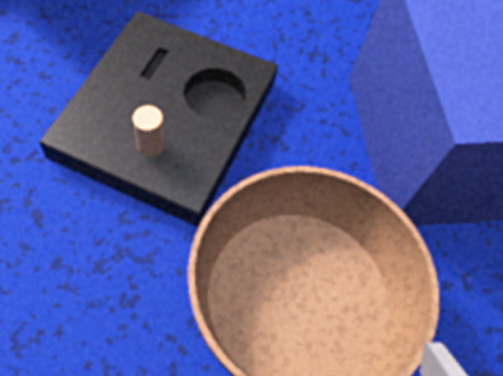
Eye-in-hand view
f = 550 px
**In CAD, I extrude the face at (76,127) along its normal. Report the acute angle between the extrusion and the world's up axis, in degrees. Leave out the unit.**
0

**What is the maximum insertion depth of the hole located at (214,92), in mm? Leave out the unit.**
9

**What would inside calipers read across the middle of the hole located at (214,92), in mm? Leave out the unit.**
27

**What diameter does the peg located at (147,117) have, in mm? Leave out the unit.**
11

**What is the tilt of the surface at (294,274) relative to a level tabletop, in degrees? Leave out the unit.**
0

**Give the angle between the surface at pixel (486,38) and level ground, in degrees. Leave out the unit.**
0

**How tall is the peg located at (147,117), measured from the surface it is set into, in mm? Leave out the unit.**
20

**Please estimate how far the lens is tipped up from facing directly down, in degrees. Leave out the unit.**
28

